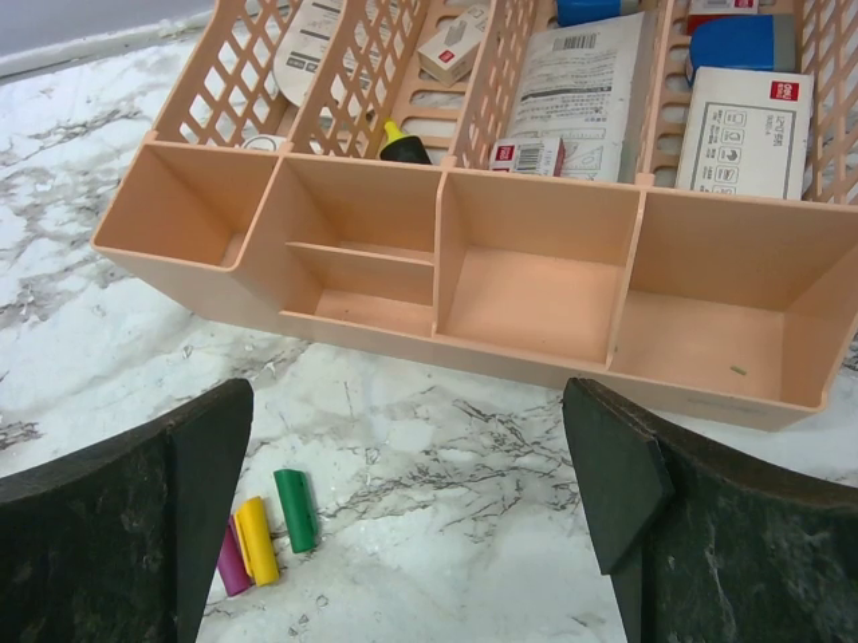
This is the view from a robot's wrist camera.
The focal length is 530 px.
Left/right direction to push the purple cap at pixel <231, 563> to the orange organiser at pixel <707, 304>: right.
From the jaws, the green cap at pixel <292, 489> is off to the left as seen in the photo.
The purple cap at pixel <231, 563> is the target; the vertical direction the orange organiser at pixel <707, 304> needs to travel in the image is down.
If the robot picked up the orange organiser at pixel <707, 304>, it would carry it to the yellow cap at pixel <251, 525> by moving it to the left in the frame.
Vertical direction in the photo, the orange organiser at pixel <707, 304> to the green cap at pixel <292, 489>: down.
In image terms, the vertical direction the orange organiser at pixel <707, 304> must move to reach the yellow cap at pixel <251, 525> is down.
